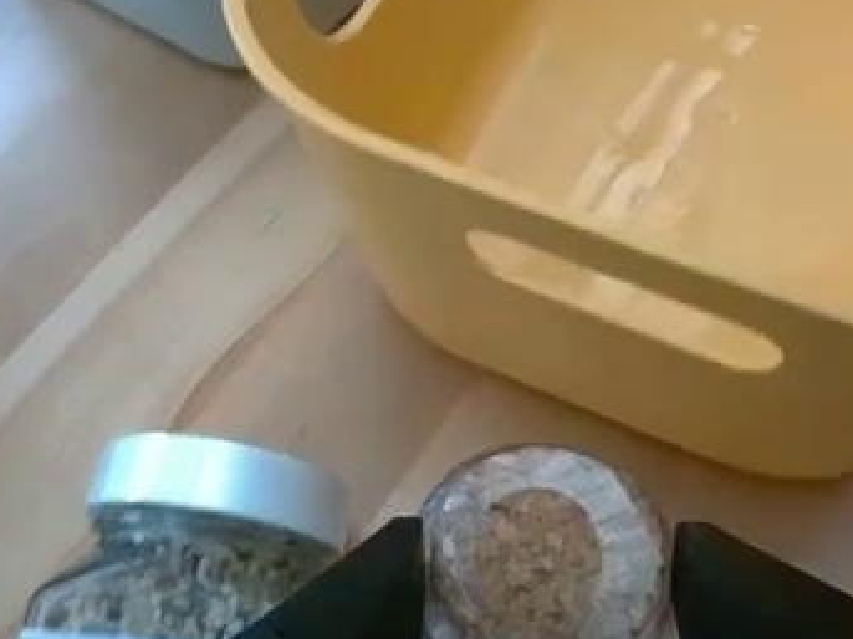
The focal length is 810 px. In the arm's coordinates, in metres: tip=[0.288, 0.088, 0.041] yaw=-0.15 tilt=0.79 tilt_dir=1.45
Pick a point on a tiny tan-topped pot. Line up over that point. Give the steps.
Tiny tan-topped pot: at (545, 585)
Going straight down, the gripper lands at: (524, 561)
Offset right in the image ≈ 0.002 m
Offset up in the image ≈ -0.005 m
Image right, in the arm's axes = (cos(yaw), sin(yaw)) = (cos(-0.15), sin(-0.15)) = (0.989, -0.149)
Image up, in the arm's axes = (-sin(yaw), cos(yaw)) = (0.149, 0.989)
Move = offset right × image right + offset up × image up = 0.002 × (0.989, -0.149) + (-0.005) × (0.149, 0.989) = (0.001, -0.005) m
Target = tip + move = (0.288, 0.088) + (0.001, -0.005) = (0.289, 0.083) m
Distance to move = √(0.001² + (-0.005)²) = 0.005 m
Lined up before the move (within 0.02 m)? 0.005 < 0.02, so yes
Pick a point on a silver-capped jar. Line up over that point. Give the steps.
Silver-capped jar: at (185, 575)
Going straight down, the gripper lands at: (524, 561)
Offset right in the image ≈ -0.051 m
Offset up in the image ≈ 0.002 m
Image right, in the arm's axes = (cos(yaw), sin(yaw)) = (cos(-0.15), sin(-0.15)) = (0.989, -0.149)
Image up, in the arm's axes = (-sin(yaw), cos(yaw)) = (0.149, 0.989)
Move = offset right × image right + offset up × image up = -0.051 × (0.989, -0.149) + 0.002 × (0.149, 0.989) = (-0.050, 0.010) m
Target = tip + move = (0.288, 0.088) + (-0.050, 0.010) = (0.238, 0.098) m
Distance to move = √((-0.050)² + 0.010²) = 0.051 m
Lined up before the move (within 0.02 m)? 0.051 ≥ 0.02, so no
